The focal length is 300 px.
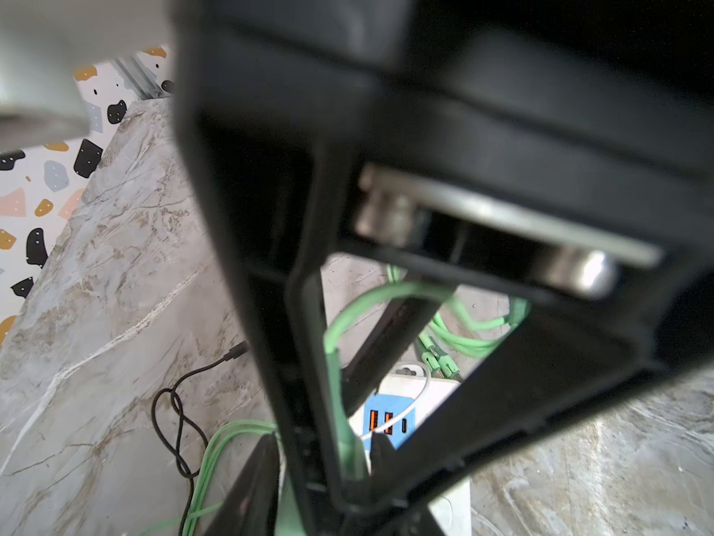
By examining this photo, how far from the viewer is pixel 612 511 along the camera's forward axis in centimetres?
19.3

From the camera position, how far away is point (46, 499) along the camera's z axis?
0.753ft

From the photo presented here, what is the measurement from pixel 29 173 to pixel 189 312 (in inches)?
12.39

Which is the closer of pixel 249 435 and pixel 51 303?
pixel 249 435

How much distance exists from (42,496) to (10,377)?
0.14m

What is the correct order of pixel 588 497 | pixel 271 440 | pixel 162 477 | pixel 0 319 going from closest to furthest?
1. pixel 271 440
2. pixel 588 497
3. pixel 162 477
4. pixel 0 319

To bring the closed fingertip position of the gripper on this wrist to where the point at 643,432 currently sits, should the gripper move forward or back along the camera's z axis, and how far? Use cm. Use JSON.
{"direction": "forward", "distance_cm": 11.6}

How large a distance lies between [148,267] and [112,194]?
152mm

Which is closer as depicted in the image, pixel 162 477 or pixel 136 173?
pixel 162 477

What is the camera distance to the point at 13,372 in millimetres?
288

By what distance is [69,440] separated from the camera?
0.817 feet

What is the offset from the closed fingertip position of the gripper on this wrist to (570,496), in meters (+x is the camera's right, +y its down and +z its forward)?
(0.143, 0.081, 0.105)

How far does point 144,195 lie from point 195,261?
14.4 centimetres

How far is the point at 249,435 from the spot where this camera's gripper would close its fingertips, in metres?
0.18

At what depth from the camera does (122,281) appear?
319 millimetres

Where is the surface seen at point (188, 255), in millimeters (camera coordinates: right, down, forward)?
(-192, -13, 321)

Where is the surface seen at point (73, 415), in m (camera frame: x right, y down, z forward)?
(-0.276, 0.134, 0.259)

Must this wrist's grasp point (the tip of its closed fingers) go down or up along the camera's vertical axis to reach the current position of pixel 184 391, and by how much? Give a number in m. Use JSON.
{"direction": "down", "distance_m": 0.052}

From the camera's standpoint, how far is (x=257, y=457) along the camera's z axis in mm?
77

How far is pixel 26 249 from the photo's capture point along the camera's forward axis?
13.95 inches

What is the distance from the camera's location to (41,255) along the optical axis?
0.37 m

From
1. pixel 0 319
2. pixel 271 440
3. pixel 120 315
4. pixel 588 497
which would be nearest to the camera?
pixel 271 440

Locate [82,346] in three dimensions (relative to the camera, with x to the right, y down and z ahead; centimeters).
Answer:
(-29.6, 7.9, 29.0)

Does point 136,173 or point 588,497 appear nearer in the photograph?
point 588,497

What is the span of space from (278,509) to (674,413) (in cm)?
26.5

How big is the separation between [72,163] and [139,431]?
1.297ft

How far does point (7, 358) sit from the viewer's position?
296mm
